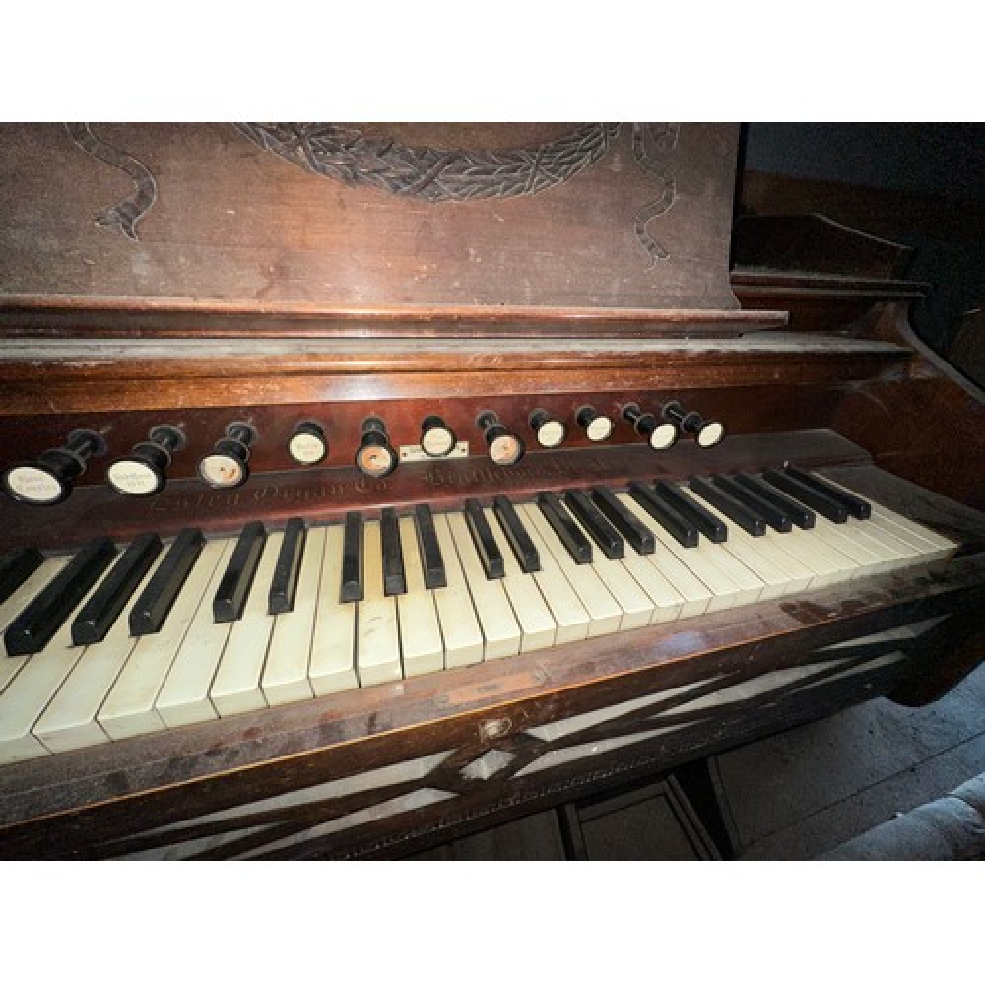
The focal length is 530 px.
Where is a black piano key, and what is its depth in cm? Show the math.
Pixel: (115, 591)
Edges: (75, 645), (156, 534)
Size in pixels = √((156 - 75)² + (645 - 534)²) = 137 px
Physical size ≈ 6.3 cm
Depth = focal length × physical size / size in pixels = 530 × 6.3 / 137 = 24.4 cm
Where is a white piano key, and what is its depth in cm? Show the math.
Pixel: (156, 656)
Edges: (113, 737), (217, 540)
Size in pixels = √((217 - 113)² + (737 - 540)²) = 223 px
Physical size ≈ 9.2 cm
Depth = focal length × physical size / size in pixels = 530 × 9.2 / 223 = 21.9 cm
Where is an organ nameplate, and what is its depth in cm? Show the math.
Pixel: (430, 458)
Edges: (400, 454), (467, 450)
Size in pixels = √((467 - 400)² + (454 - 450)²) = 67 px
Physical size ≈ 4.0 cm
Depth = focal length × physical size / size in pixels = 530 × 4.0 / 67 = 31.6 cm
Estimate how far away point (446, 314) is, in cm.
28.4
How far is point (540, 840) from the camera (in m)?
0.433
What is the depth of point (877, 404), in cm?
40.3
